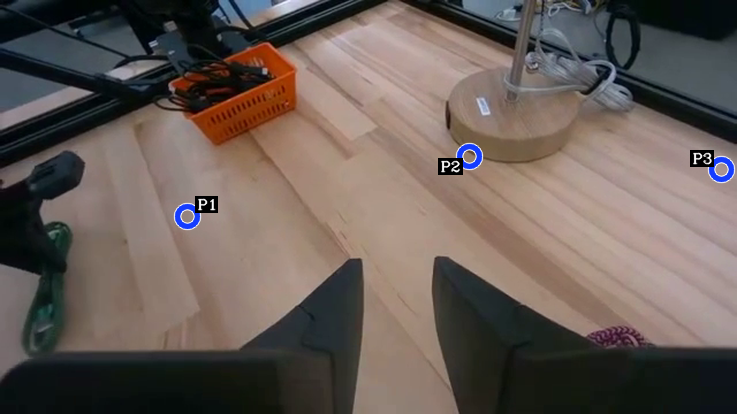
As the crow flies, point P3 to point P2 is 23.9 cm.
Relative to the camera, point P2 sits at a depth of 41.8 cm.
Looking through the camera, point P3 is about 36.1 cm away.
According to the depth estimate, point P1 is 41.8 cm from the camera.
